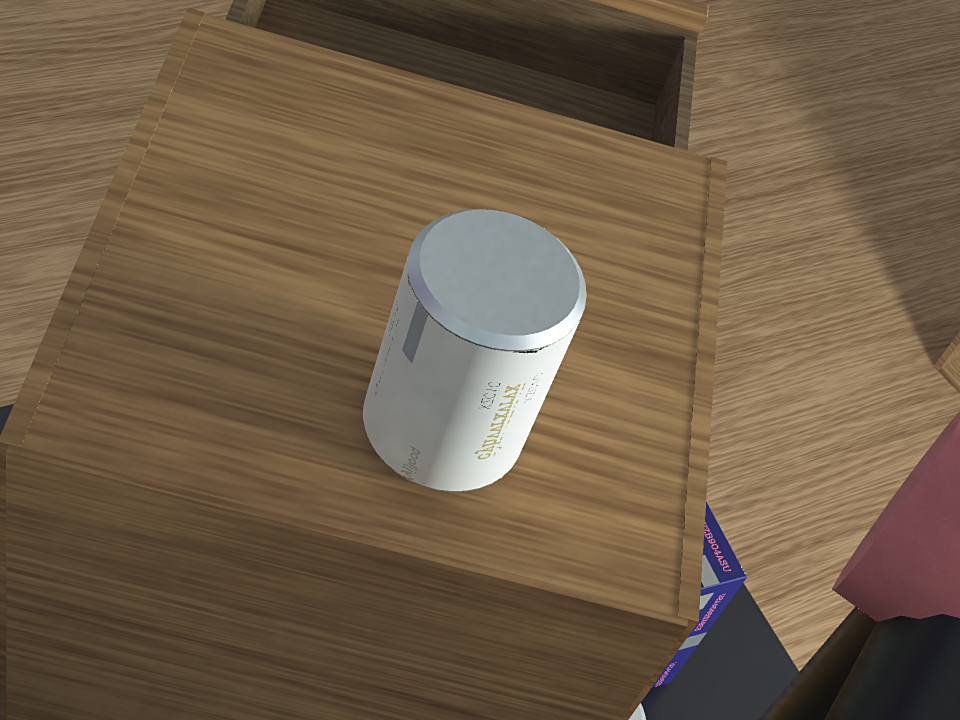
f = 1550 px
- Would a 4 in slot accommodate the can seen at [471, 348] widthwise?
- yep
- Estimate the actual length of the can seen at [471, 348]. Report lengths in inches.
- I'd guess 5 in.
